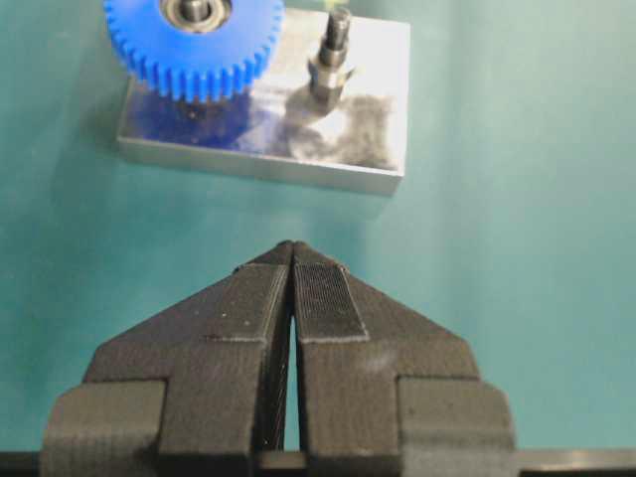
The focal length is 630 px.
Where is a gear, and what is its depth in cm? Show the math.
Location: (206, 60)
Endpoints: (116, 51), (272, 51)
Size in pixels = 272 − 116 = 156 px
Physical size ≈ 6.8 cm
Distance from the camera = focal length × physical size ÷ size in pixels = 630 × 6.8 ÷ 156 = 27.5 cm
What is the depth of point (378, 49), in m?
0.36
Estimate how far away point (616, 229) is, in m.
0.35
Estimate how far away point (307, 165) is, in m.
0.33
